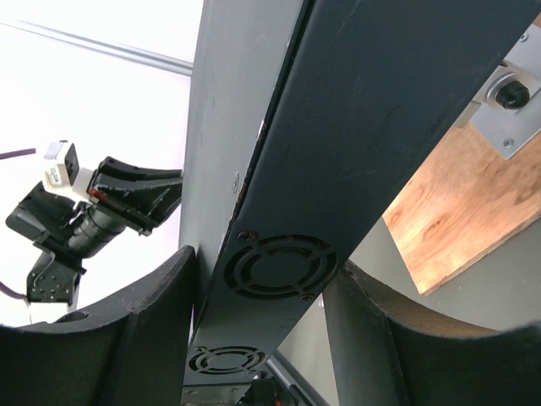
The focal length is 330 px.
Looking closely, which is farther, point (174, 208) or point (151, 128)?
point (151, 128)

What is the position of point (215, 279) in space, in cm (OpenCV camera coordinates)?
(-1.8, 2.4, 10.9)

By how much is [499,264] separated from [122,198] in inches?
17.16

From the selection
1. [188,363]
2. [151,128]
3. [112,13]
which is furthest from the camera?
[151,128]

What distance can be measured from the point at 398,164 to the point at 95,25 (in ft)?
3.227

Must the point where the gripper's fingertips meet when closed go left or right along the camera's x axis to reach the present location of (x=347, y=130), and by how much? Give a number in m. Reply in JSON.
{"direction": "right", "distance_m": 0.021}

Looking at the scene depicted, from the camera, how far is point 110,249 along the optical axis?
0.898 m

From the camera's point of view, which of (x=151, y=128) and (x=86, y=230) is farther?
(x=151, y=128)

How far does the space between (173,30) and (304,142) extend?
900 millimetres

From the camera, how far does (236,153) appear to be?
0.310ft

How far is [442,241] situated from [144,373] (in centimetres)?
38.3

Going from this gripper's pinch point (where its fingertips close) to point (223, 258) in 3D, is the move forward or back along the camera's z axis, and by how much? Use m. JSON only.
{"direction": "back", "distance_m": 0.048}

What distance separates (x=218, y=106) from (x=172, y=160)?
847 mm

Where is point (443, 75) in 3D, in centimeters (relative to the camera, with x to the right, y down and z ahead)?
(3.5, -2.7, 6.7)

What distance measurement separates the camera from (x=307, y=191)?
8.6 centimetres

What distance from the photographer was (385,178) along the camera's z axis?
0.281 ft

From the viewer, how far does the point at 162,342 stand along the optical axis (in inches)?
3.48

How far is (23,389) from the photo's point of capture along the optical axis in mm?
43

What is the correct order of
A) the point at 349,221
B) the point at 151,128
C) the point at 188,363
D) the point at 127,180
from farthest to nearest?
the point at 151,128
the point at 127,180
the point at 188,363
the point at 349,221

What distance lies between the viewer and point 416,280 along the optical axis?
16.20 inches

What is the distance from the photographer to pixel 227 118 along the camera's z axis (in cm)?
11.6

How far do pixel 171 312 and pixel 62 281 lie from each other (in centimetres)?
46.1

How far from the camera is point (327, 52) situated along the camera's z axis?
61mm

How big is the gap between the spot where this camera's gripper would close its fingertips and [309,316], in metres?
0.552

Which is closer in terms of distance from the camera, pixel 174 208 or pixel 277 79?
pixel 277 79

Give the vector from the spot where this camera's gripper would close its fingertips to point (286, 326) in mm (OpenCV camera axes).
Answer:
(10, 33, -5)

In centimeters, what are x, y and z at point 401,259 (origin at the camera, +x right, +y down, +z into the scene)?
(17.9, 7.3, 44.9)
